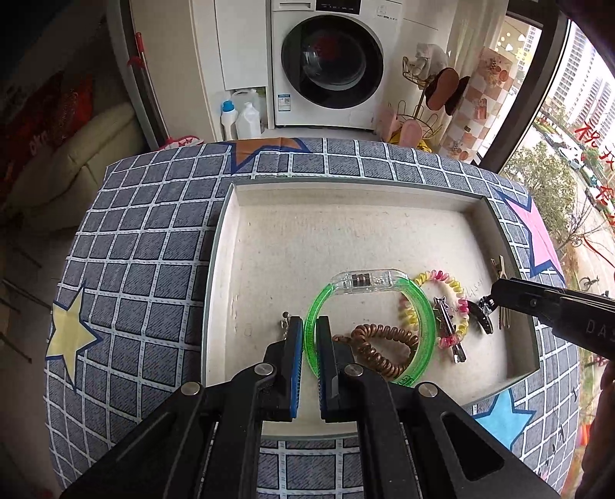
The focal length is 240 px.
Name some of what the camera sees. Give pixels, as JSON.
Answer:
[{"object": "brown spiral hair tie", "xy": [379, 346]}, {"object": "clear clasp", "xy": [366, 280]}]

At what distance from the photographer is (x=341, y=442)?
5.57 inches

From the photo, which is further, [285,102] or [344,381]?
[285,102]

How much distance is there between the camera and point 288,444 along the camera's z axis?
0.140 metres

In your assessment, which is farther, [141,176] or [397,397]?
[141,176]

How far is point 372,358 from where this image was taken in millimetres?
152

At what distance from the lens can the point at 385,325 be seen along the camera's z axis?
18.3 cm

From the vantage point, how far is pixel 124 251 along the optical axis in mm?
210

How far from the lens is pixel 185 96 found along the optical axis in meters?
0.699

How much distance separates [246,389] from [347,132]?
1438 mm

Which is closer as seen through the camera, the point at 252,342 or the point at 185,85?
the point at 252,342

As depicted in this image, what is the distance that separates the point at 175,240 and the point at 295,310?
146mm

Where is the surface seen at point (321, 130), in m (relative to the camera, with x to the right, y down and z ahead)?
(0.070, -0.770, 1.234)

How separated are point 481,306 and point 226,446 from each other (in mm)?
227

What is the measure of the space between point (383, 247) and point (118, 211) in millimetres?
331

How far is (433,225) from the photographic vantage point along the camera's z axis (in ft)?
0.777

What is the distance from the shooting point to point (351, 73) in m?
0.791

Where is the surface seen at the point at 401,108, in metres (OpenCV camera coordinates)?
(0.515, -0.869, 1.056)
